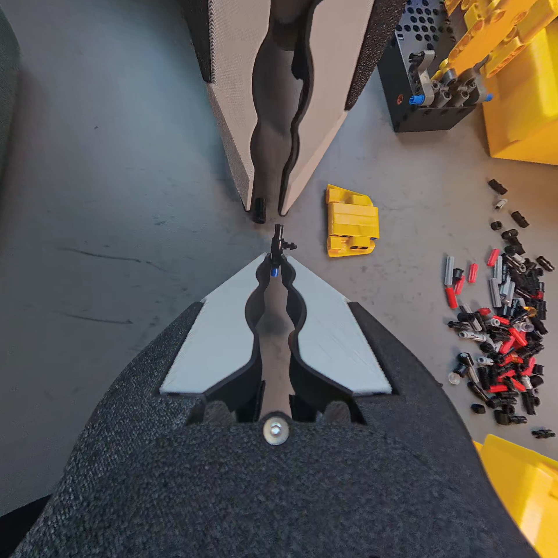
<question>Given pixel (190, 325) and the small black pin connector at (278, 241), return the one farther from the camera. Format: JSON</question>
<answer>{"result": "small black pin connector at (278, 241)"}</answer>
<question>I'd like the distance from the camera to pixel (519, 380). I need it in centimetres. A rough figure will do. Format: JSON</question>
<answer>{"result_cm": 18}</answer>
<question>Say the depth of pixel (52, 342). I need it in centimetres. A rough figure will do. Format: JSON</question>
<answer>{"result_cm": 13}</answer>
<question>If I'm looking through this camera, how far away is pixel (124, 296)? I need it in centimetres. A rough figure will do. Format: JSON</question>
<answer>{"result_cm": 14}</answer>
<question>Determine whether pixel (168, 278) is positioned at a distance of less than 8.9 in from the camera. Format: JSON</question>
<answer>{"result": true}</answer>
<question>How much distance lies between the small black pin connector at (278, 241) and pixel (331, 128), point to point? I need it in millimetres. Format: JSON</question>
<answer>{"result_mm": 65}</answer>
